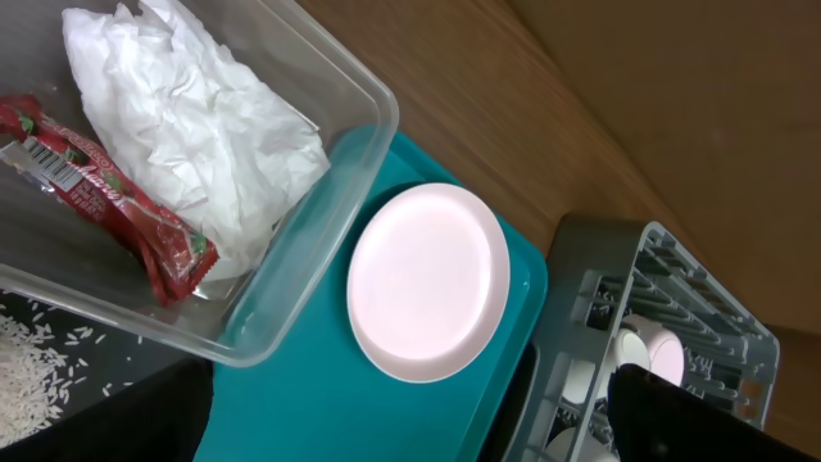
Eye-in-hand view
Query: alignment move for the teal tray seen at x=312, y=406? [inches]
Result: left by 3.4, down by 8.6
